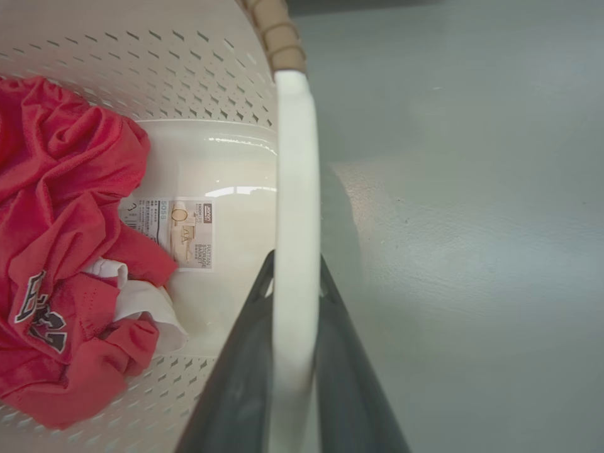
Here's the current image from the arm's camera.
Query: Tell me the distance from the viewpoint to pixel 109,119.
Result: 18.7 cm
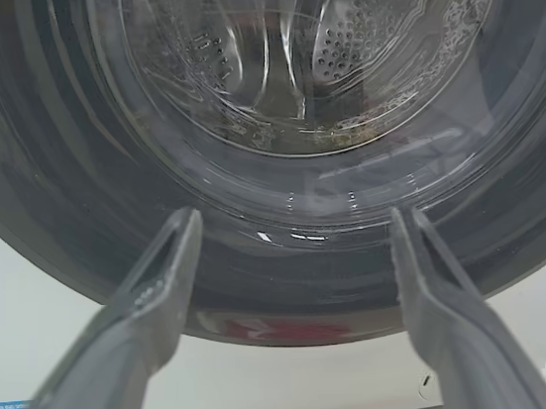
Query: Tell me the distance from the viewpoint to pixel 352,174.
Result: 35.9 cm
